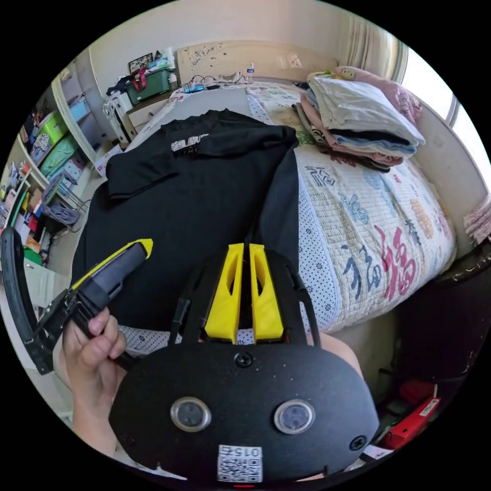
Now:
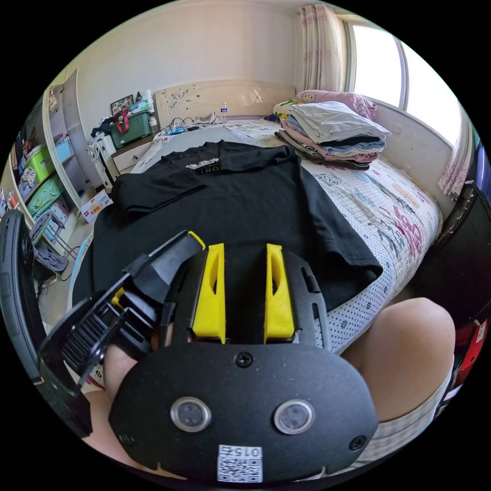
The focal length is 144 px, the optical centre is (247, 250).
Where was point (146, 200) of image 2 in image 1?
[127, 186]
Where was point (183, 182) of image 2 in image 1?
[160, 167]
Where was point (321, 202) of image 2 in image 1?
[279, 213]
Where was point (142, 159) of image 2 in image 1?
[151, 122]
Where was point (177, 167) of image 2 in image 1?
[166, 143]
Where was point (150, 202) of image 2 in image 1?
[130, 187]
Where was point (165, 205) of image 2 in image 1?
[141, 192]
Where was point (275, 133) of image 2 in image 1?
[292, 106]
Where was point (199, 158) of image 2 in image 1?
[192, 132]
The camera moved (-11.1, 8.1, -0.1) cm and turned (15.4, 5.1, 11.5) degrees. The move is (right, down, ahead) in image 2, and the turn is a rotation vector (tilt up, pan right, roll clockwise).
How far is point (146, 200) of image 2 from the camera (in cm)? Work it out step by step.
Match in image 1: (127, 186)
Lens distortion: too large to triangulate
Depth ~ 24.9 cm
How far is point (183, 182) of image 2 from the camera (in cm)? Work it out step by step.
Match in image 1: (160, 167)
Lens distortion: too large to triangulate
Depth ~ 29.2 cm
